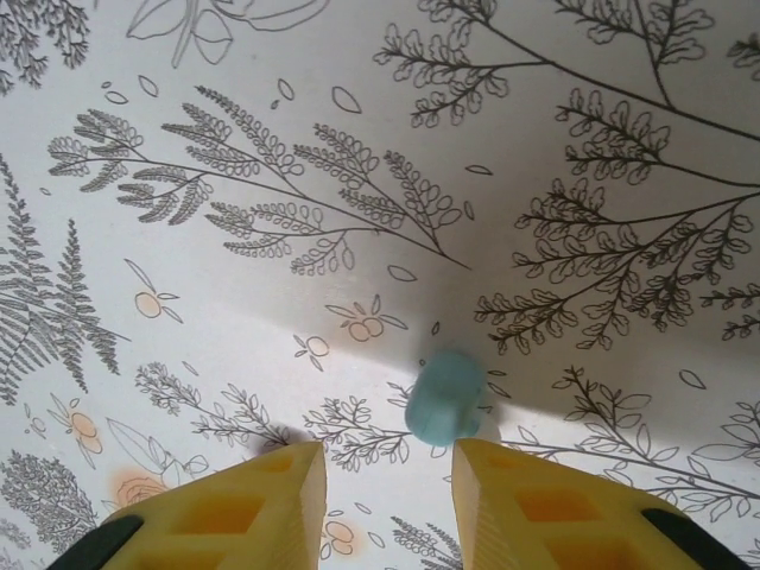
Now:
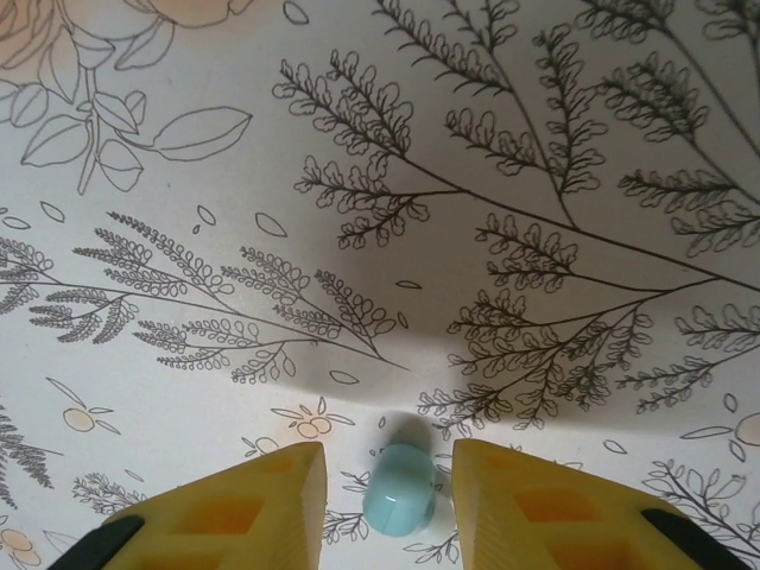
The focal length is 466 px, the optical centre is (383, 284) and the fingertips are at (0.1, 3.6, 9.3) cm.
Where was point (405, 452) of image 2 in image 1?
[456, 360]
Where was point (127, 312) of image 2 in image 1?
[202, 193]
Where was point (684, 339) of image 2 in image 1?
out of view
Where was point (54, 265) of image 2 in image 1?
[143, 141]
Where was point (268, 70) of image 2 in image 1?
out of view
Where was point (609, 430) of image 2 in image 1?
[688, 357]
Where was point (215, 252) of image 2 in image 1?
[290, 129]
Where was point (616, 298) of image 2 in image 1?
[711, 194]
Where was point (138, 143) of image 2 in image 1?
[230, 12]
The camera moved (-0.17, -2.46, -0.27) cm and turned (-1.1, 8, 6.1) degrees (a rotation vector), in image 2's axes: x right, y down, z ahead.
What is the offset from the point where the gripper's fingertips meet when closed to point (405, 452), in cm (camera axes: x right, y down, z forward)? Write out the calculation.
Same point in image 1: (456, 360)
Lens distortion: small
Without the rotation = (456, 360) rotated by (1.1, -8, -6.1) degrees = (397, 345)
Parallax in y = 345 - 452 = -107 px
Pixels from centre = 345 - 284 = 61 px
Depth = (focal length × move down - pixels from centre × move ahead) / parallax = (466 × (-2.46) - 61 × (-0.27)) / (-107) = (-1146.36 - (-16.47)) / (-107) = -1129.89 / (-107) = 10.6 cm
Right of the camera = (x - centre x) × depth / focal length = (405 - 383) × 10.6 / 466 = 0.5 cm
Down from the camera = (y - centre y) × depth / focal length = (452 - 284) × 10.6 / 466 = 3.8 cm
Offset = (right, down, depth) - fingertips = (0.5, 3.8, 10.6) - (0.1, 3.6, 9.3) = (0.4, 0.2, 1.3) cm
Between the fingers? maybe
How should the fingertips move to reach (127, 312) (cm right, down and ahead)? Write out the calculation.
Same point in image 1: (202, 193)
Lens distortion: small
Without the rotation = (202, 193) rotated by (1.1, -8, -6.1) degrees = (111, 202)
Parallax in y = 202 - 312 = -110 px
Pixels from centre = 202 - 284 = -82 px
Depth = (focal length × move down - pixels from centre × move ahead) / parallax = (466 × (-2.46) - (-82) × (-0.27)) / (-110) = (-1146.36 - 22.14) / (-110) = -1168.5 / (-110) = 10.6 cm
Right of the camera = (x - centre x) × depth / focal length = (127 - 383) × 10.6 / 466 = -5.8 cm
Down from the camera = (y - centre y) × depth / focal length = (312 - 284) × 10.6 / 466 = 0.6 cm
Offset = (right, down, depth) - fingertips = (-5.8, 0.6, 10.6) - (0.1, 3.6, 9.3) = (-5.9, -3.0, 1.3) cm
Between the fingers? no
